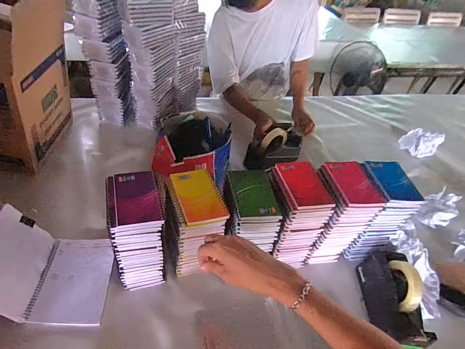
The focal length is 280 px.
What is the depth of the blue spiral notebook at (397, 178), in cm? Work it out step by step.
Edge pixels: (363, 163), (423, 200)
Actual size ≈ 16.4 cm
Size in pixels = √((423 - 363)² + (200 - 163)²) = 70 px
Distance from the camera = focal length × actual size / size in pixels = 280 × 16.4 / 70 = 65.6 cm
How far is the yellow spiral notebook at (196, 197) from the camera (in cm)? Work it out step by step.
Edge pixels: (191, 171), (210, 222)
Actual size ≈ 10.8 cm
Size in pixels = √((210 - 191)² + (222 - 171)²) = 54 px
Distance from the camera = focal length × actual size / size in pixels = 280 × 10.8 / 54 = 56.0 cm
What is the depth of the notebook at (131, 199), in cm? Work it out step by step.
Edge pixels: (134, 172), (134, 229)
Actual size ≈ 10.9 cm
Size in pixels = 229 - 172 = 57 px
Distance from the camera = focal length × actual size / size in pixels = 280 × 10.9 / 57 = 53.5 cm
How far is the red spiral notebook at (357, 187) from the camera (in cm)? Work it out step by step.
Edge pixels: (321, 166), (384, 202)
Actual size ≈ 16.1 cm
Size in pixels = √((384 - 321)² + (202 - 166)²) = 73 px
Distance from the camera = focal length × actual size / size in pixels = 280 × 16.1 / 73 = 61.8 cm
